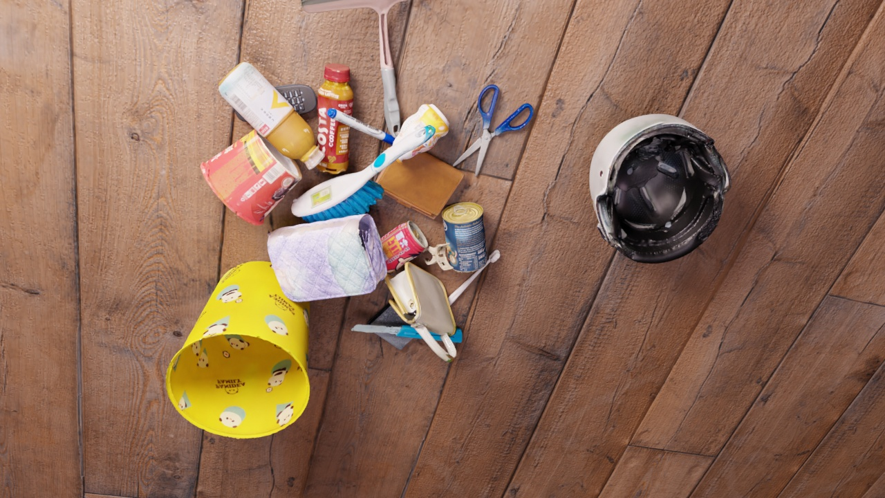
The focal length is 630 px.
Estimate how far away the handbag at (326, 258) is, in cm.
110.5
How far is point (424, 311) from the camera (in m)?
1.144
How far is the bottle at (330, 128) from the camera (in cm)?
104.7
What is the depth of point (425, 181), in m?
1.114
